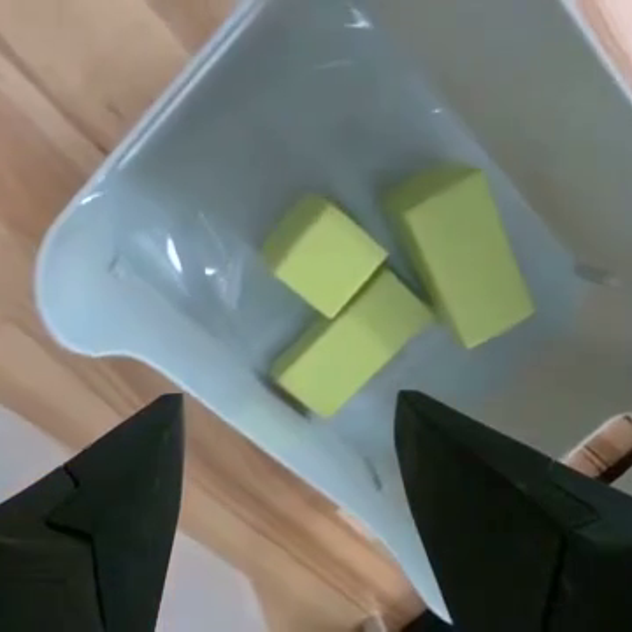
From the hand's current position, the lime green block @ column 323, row 255 is to the right.
Counting only the direction the gripper points, the lime green block @ column 323, row 255 is ahead of the jaw tips by 9.2 cm.
